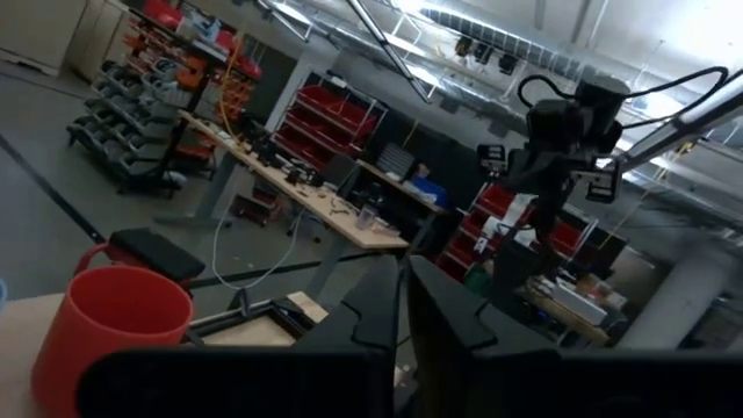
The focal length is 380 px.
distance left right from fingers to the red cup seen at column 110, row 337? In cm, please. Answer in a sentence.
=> The lateral shift required before the jaws line up with the red cup seen at column 110, row 337 is 18.4 centimetres left.
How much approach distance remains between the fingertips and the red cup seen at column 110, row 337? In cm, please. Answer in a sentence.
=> The remaining forward travel before the fingers are even with the red cup seen at column 110, row 337 is 10.6 centimetres.
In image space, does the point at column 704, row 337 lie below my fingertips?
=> Yes.
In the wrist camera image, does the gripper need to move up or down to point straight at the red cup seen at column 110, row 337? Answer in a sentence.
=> As shown by the wrist cam, the gripper reaches the red cup seen at column 110, row 337 in aim by moving down.
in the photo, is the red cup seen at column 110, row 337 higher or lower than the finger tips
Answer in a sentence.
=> In the photo, the red cup seen at column 110, row 337 appears lower than the finger tips.
